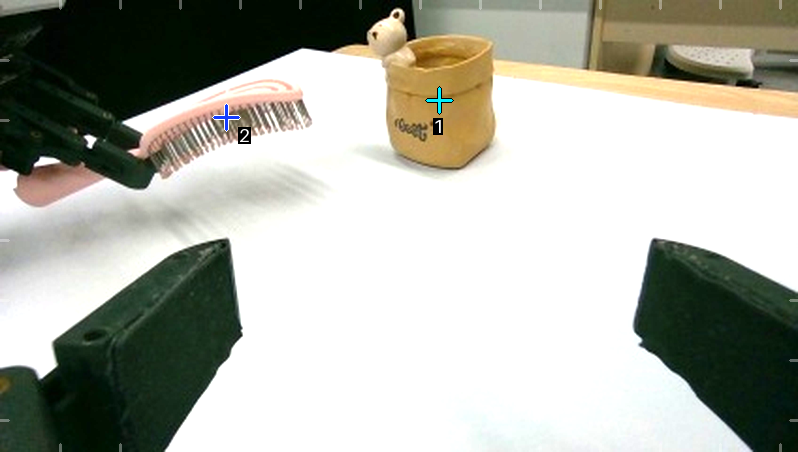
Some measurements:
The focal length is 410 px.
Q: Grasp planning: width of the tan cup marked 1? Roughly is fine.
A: Around 8 cm
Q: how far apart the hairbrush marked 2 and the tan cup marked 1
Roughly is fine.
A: Around 14 cm
